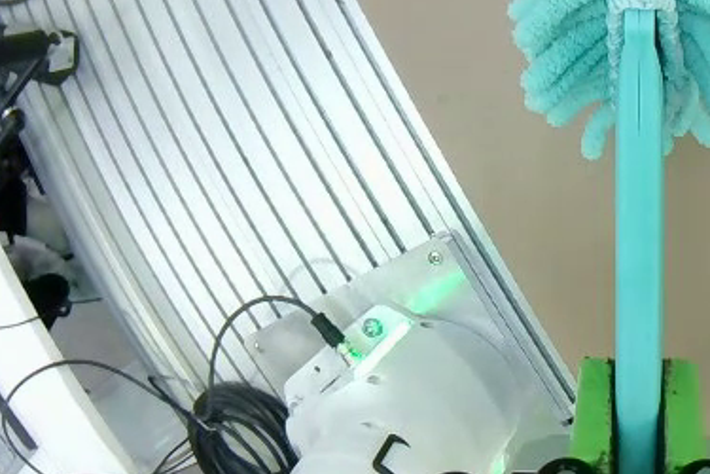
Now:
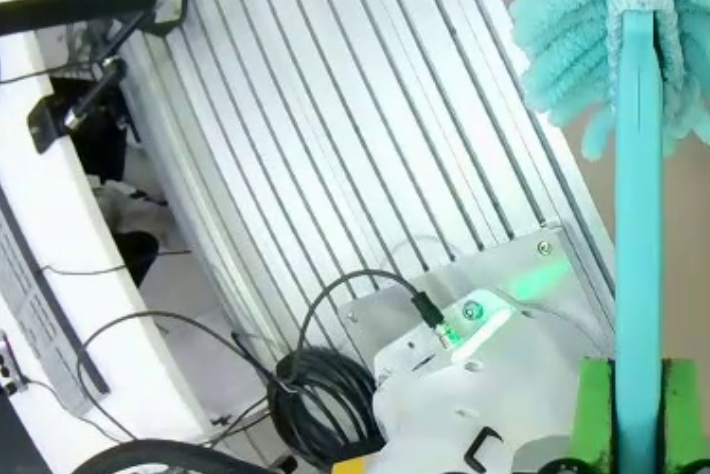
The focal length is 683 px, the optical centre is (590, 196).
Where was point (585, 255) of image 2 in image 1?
[476, 261]
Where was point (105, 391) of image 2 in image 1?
[32, 447]
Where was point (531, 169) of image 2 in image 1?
[414, 182]
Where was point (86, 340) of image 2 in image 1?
[7, 395]
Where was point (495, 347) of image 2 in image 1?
[396, 360]
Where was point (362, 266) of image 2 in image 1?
[261, 293]
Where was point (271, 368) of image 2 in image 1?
[189, 407]
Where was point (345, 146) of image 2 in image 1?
[236, 178]
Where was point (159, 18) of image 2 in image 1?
[53, 66]
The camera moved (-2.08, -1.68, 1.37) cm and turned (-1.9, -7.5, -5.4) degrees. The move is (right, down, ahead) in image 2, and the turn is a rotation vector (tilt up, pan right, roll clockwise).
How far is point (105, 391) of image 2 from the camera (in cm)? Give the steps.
In image 1: (32, 447)
Lens distortion: too large to triangulate
Depth by eye ~ 63.6 cm
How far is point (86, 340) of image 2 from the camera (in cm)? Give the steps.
In image 1: (7, 395)
Lens distortion: too large to triangulate
Depth by eye ~ 61.5 cm
